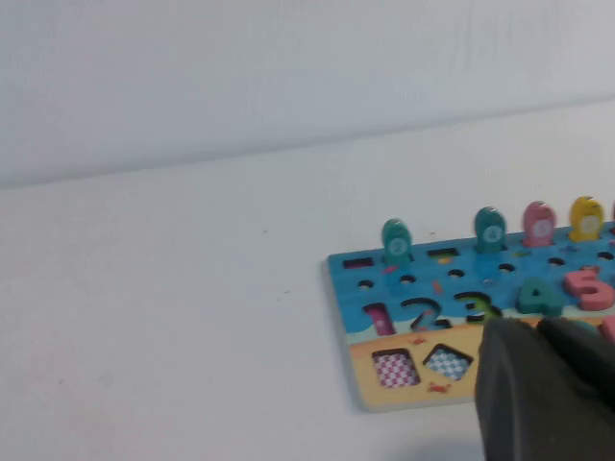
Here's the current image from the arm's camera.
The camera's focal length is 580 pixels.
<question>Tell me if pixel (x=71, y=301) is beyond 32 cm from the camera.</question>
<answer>yes</answer>
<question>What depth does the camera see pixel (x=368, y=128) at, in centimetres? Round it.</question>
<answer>It's about 77 cm away.</answer>
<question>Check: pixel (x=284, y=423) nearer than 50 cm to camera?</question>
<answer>yes</answer>
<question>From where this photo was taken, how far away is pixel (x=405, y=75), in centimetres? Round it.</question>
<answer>74 cm.</answer>
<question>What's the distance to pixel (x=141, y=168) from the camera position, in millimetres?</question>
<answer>742 mm, roughly.</answer>
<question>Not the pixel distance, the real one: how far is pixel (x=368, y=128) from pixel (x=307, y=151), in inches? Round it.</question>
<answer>About 3 in.</answer>
